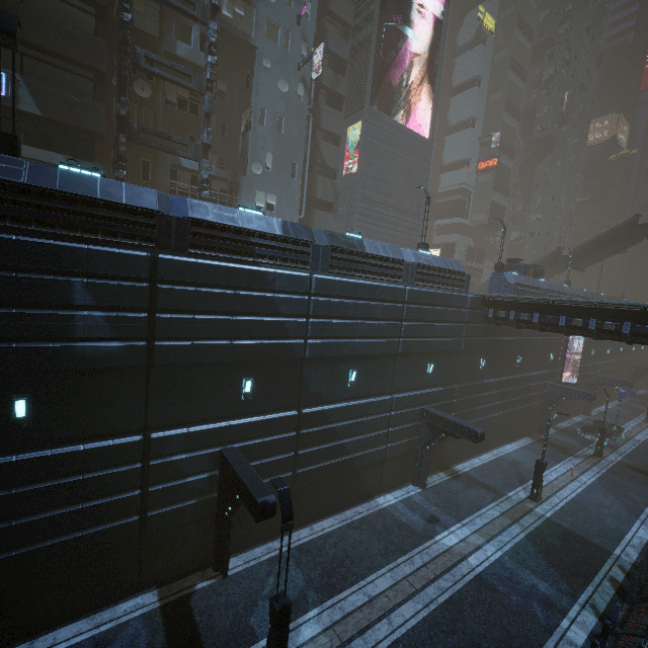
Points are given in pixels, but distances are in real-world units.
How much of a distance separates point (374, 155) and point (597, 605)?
103 feet

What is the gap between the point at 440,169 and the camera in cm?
5428

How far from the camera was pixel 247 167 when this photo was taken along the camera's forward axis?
963 inches

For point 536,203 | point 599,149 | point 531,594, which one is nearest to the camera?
point 531,594

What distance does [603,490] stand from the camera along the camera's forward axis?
2139 cm

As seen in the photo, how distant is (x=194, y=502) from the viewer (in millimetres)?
12078

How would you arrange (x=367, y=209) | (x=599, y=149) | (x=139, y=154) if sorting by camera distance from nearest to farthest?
1. (x=139, y=154)
2. (x=367, y=209)
3. (x=599, y=149)

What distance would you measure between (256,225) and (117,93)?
43.6 feet

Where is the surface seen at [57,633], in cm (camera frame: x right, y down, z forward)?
(-826, 958, 1003)

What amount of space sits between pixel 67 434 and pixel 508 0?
2900 inches

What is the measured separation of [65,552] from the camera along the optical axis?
991 cm

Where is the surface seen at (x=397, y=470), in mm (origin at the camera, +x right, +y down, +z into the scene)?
(4354, 8678, 19219)

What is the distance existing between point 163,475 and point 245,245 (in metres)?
8.72

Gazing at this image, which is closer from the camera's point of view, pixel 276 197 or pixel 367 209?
pixel 276 197

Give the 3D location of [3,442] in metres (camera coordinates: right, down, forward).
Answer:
(-8.82, 3.27, 8.91)

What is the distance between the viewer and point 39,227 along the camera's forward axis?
893 centimetres

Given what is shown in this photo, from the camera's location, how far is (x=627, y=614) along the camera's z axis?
11273 mm

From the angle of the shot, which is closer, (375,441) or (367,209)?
(375,441)

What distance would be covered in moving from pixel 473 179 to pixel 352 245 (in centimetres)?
4692

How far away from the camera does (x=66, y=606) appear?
1031cm

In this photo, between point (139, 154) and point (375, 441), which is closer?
point (375, 441)

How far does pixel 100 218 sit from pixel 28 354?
4.35 m

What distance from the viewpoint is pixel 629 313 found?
51.2 ft
